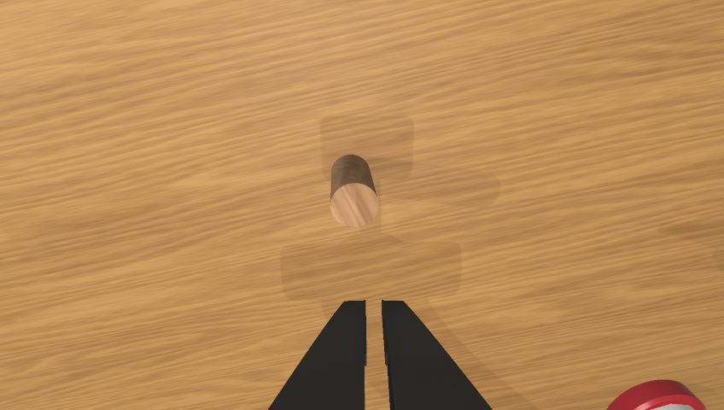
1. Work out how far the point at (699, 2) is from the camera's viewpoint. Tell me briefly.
Close to 23.8 cm.
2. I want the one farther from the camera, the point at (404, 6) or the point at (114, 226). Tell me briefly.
It would be the point at (114, 226).
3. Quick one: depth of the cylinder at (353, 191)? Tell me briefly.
Maybe 21.3 cm.
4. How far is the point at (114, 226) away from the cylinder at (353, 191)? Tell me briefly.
About 17.9 cm, straight-line.
